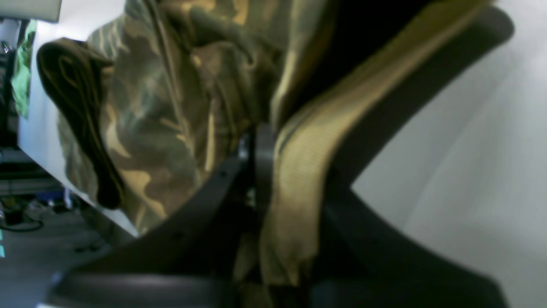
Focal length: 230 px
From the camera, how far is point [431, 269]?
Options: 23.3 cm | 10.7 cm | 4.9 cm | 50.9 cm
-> 4.9 cm
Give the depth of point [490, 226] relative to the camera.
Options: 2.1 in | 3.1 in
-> 3.1 in
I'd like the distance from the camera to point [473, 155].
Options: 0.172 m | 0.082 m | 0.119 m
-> 0.082 m
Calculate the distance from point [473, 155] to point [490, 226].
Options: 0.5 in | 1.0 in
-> 1.0 in
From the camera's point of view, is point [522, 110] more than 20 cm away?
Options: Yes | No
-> No
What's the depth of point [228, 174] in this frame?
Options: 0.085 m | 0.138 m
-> 0.085 m
